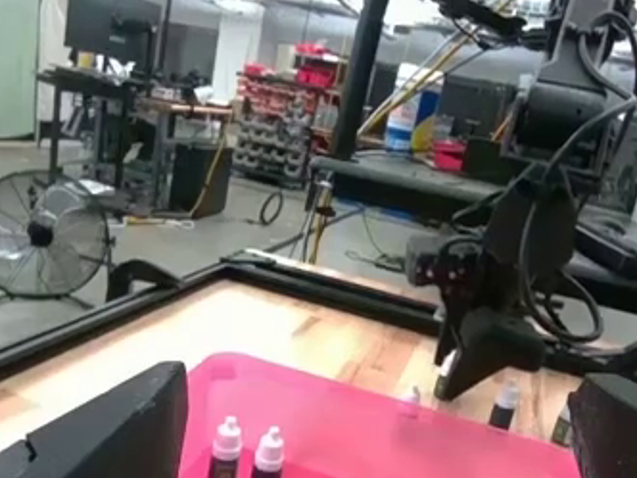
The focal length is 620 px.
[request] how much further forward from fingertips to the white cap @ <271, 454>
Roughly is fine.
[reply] Roughly 26 cm.
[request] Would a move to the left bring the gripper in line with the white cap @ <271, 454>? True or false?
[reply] true
